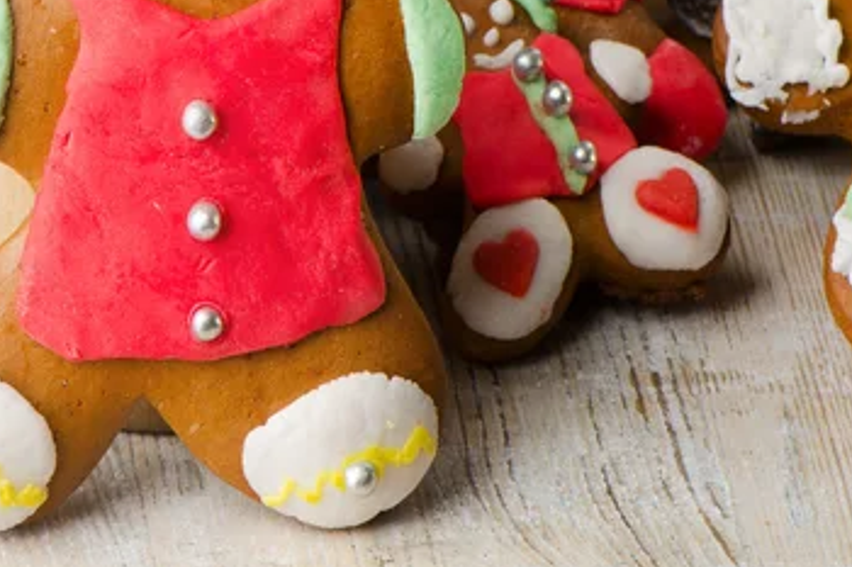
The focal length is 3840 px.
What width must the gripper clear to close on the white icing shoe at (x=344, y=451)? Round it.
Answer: about 0.03 meters
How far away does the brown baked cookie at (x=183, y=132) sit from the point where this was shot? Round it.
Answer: about 0.52 meters
